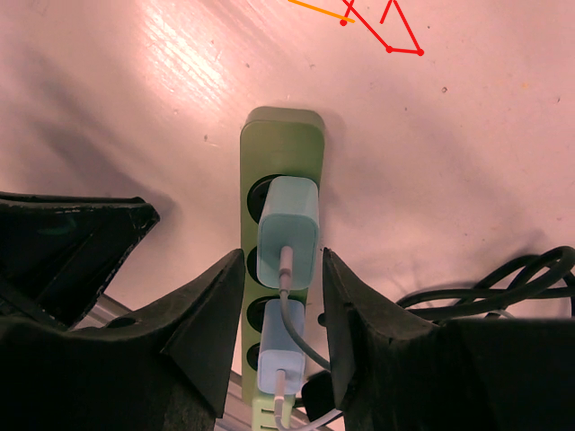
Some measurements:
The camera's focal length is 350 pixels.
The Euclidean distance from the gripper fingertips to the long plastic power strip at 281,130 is 0.07 meters.
